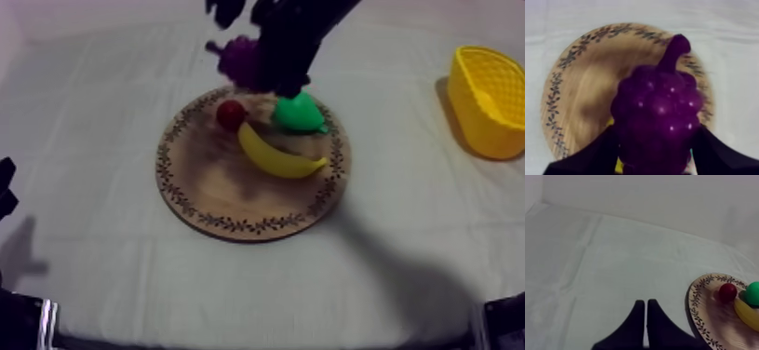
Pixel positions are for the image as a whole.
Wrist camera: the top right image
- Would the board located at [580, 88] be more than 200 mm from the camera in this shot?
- Yes
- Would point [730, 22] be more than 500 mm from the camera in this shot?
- No
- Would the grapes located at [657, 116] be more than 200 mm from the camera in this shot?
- No
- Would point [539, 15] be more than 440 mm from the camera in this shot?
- No
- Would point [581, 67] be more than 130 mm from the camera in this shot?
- Yes
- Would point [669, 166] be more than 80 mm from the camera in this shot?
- Yes
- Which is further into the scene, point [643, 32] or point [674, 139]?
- Measured from the camera, the farther of point [643, 32] and point [674, 139] is point [643, 32].
